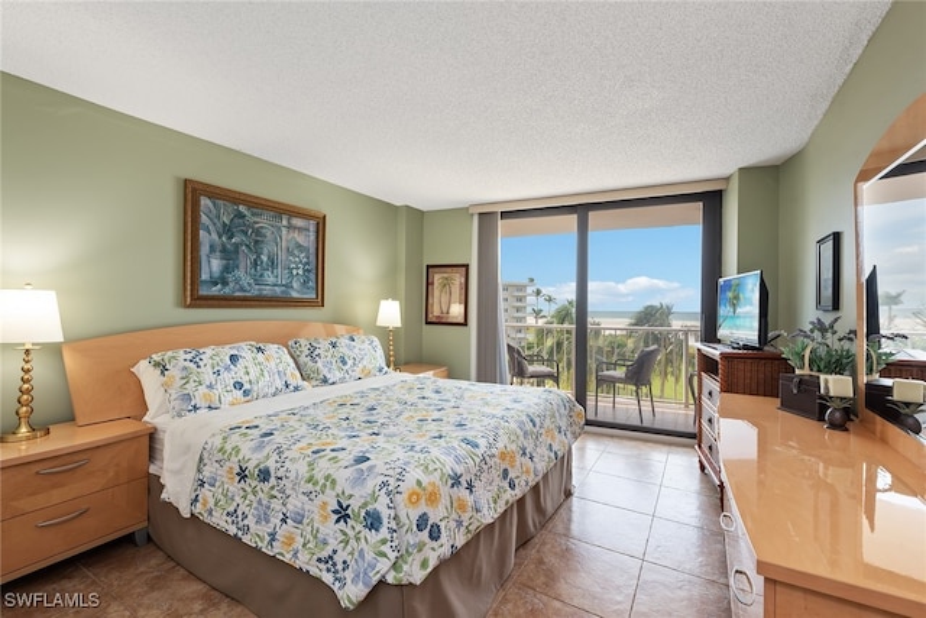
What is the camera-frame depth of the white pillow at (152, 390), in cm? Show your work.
Opposite edges: (143, 359), (158, 419)
Real size across the line of sight ≈ 36.0 cm
Apparent size = √((158 − 143)² + (419 − 359)²) = 62 px
Focal length ≈ 420 px
Distance from the camera = focal length × real size ÷ apparent size = 420 × 36.0 ÷ 62 = 243.9 cm
